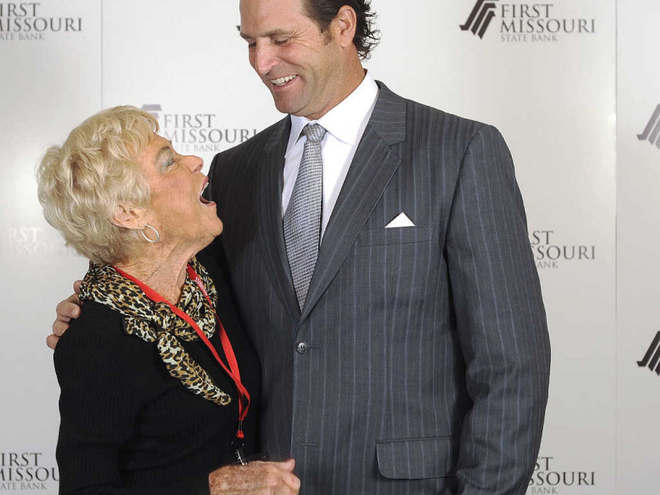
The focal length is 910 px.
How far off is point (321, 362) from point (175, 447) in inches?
13.2

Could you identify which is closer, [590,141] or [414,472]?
[414,472]

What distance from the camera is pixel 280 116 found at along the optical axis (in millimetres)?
3404

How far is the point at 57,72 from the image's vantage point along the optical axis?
11.1 ft

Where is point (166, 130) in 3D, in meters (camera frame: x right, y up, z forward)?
(-0.61, 0.44, 3.38)

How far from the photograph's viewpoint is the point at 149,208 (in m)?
1.81

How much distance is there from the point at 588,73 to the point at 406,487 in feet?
6.68

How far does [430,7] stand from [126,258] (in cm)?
194

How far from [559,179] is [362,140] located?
165 centimetres

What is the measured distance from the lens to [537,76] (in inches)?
133

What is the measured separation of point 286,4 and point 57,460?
3.48 feet

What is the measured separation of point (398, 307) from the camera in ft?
6.03

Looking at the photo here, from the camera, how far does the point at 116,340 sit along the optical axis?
1693mm

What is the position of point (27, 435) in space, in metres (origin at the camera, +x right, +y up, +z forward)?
(-1.15, -0.71, 3.42)

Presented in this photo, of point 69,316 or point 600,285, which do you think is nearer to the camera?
point 69,316

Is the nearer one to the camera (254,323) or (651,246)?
(254,323)

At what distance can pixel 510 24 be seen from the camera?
3362 millimetres

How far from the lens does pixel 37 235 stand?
3.43 m

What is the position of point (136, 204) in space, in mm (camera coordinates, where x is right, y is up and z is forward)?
(-386, 86, 1788)

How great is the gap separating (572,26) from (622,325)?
1.12 meters

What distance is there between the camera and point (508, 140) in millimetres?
3340
